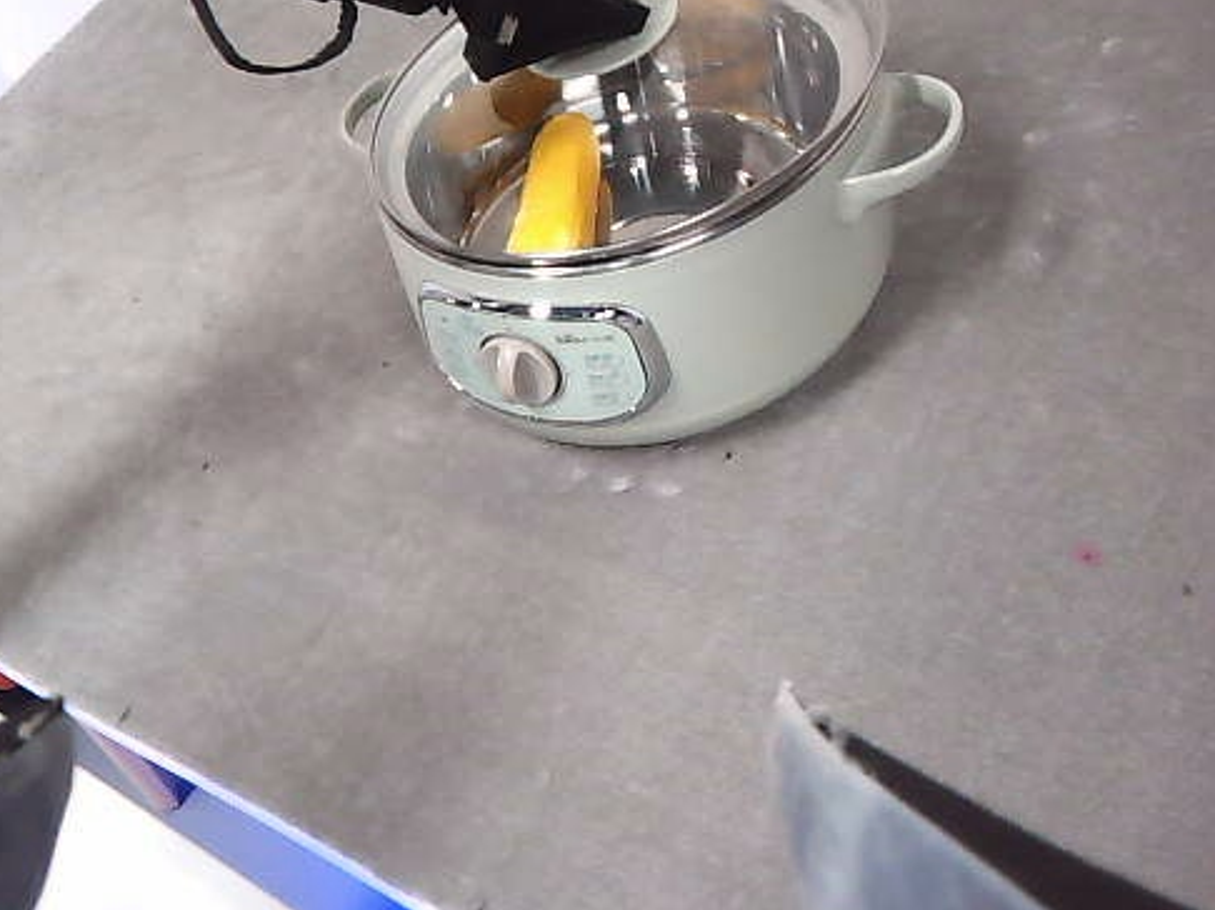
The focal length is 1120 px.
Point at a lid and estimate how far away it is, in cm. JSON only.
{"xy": [713, 123], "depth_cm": 59.4}
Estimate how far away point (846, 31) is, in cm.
49.7
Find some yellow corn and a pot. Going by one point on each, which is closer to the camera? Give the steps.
Yellow corn: at (558, 206), depth ~ 55.1 cm
Pot: at (736, 261), depth ~ 46.2 cm
Compare the depths: 46.2 < 55.1
Closer to the camera: pot
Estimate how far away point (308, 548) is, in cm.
59.7
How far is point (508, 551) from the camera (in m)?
0.558
